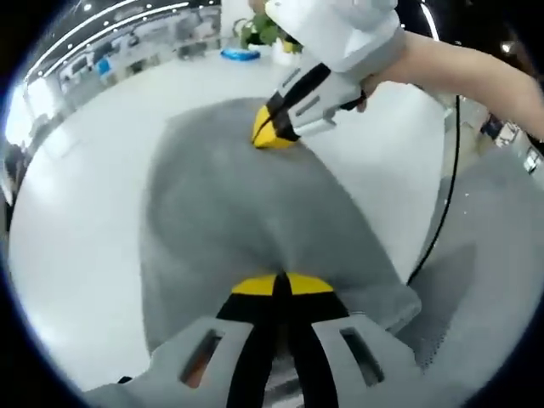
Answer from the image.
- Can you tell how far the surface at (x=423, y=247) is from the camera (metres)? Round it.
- About 0.15 m.
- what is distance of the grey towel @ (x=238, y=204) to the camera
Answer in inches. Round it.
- About 6 in.
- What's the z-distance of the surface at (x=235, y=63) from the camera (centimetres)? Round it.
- Around 51 cm.
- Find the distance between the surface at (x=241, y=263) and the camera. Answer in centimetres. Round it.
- I'd say 12 cm.
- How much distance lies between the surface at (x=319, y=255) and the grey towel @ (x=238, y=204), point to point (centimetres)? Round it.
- 8 cm
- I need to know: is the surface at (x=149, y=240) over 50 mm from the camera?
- yes
